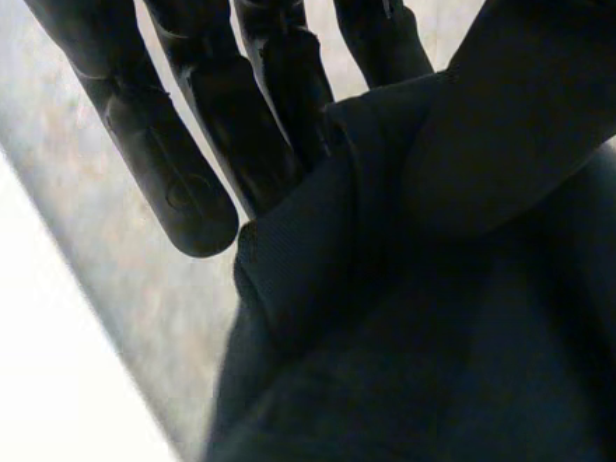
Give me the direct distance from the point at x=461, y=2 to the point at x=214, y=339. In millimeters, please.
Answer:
~475 mm
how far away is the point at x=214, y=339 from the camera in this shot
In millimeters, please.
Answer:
It's about 638 mm away.
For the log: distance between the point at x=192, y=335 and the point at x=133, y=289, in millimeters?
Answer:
That's roughly 88 mm.
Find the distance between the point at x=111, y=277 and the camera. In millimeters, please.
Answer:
Estimated at 661 mm.
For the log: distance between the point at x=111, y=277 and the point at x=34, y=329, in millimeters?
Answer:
My estimate is 108 mm.
